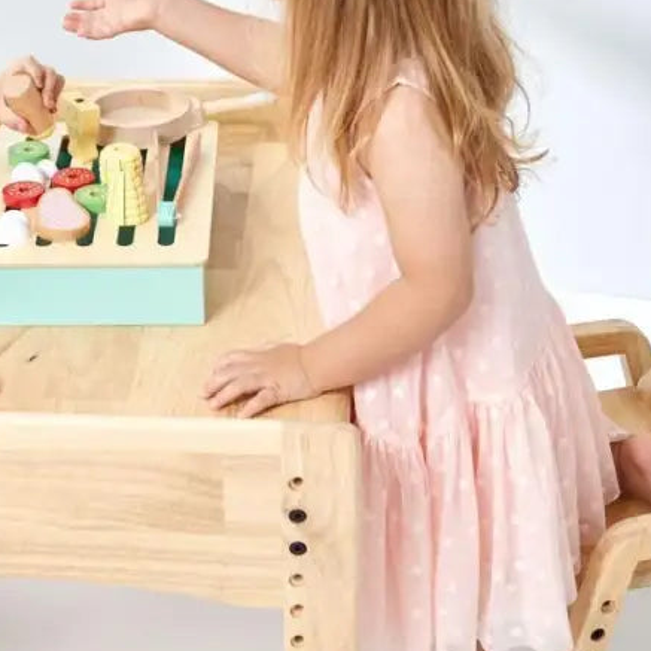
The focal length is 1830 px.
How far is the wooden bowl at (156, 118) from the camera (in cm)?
168.4
